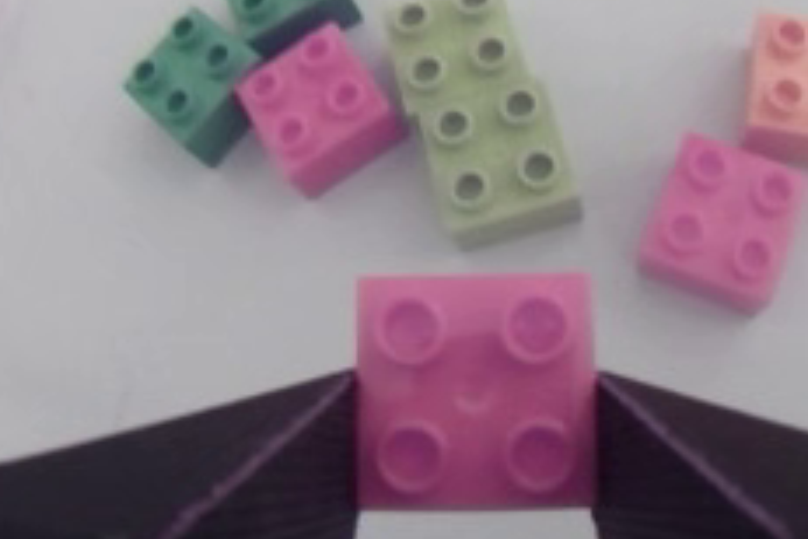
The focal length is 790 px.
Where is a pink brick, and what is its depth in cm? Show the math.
Pixel: (477, 386)
Edges: (475, 274), (475, 509)
Size in the image = 509 - 274 = 235 px
Actual size ≈ 2.9 cm
Distance from the camera = focal length * actual size / size in the image = 790 * 2.9 / 235 = 9.7 cm
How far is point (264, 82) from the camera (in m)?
0.198
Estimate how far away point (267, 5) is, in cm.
20.3
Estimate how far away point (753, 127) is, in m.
0.177
